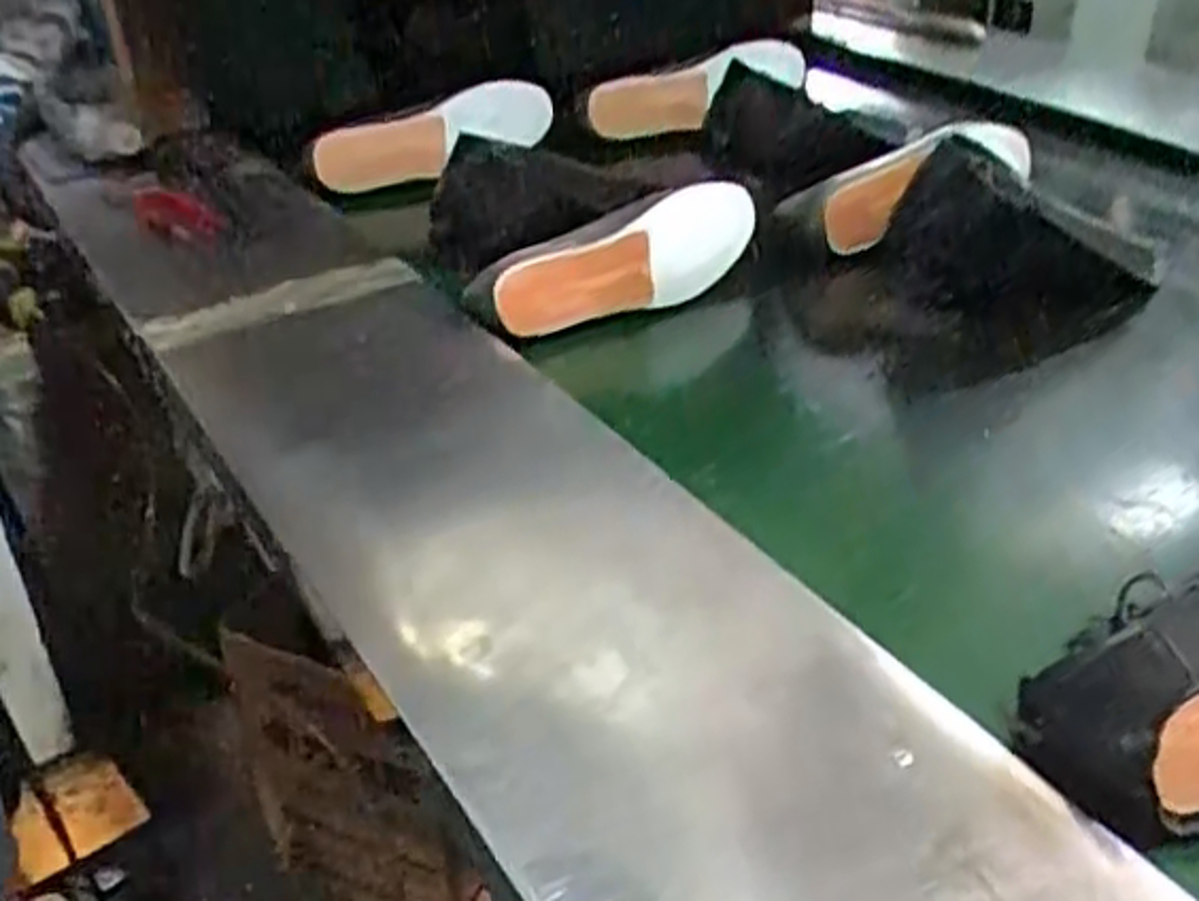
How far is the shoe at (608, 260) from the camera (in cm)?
102.8
